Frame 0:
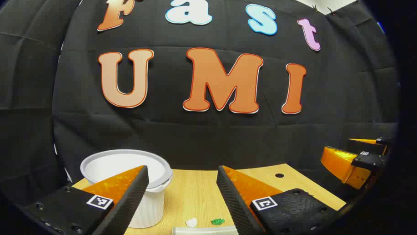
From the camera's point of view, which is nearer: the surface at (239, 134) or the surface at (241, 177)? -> the surface at (241, 177)
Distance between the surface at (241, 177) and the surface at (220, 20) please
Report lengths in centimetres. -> approximately 76.5 cm
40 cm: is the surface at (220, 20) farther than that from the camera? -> yes
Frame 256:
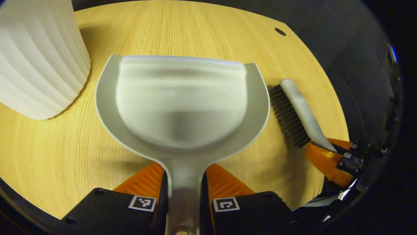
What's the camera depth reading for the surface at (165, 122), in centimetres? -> approximately 17.2 cm
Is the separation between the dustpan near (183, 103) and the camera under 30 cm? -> yes
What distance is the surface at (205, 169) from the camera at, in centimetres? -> approximately 12.2 cm
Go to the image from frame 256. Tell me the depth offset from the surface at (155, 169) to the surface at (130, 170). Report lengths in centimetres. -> approximately 3.6 cm
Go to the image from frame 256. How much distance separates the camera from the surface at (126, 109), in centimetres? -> approximately 16.1 cm
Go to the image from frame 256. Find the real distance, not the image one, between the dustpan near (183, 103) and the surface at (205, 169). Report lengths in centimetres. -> approximately 9.9 cm
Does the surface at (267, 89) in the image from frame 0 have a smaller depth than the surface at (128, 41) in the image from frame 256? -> no
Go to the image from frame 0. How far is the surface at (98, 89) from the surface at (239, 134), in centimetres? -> approximately 73.6 cm
